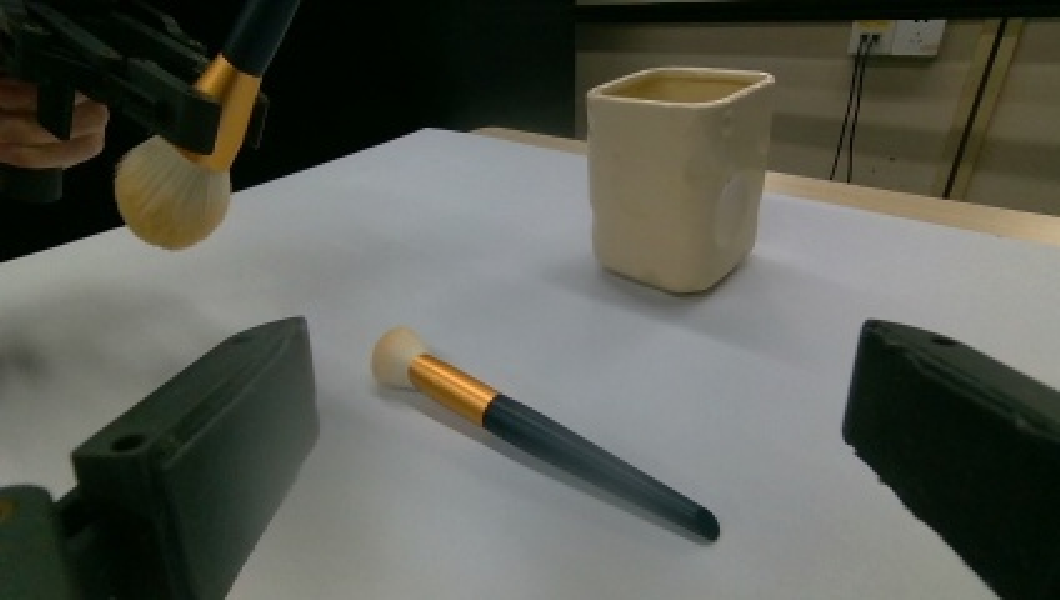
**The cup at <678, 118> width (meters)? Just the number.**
0.095

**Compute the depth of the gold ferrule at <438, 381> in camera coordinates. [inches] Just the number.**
9.6

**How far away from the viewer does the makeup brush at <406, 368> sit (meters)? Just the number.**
0.251

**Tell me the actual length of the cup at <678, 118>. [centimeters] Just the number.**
13.6

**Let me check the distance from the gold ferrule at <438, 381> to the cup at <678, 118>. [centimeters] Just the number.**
16.5

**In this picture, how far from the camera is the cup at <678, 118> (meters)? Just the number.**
0.255

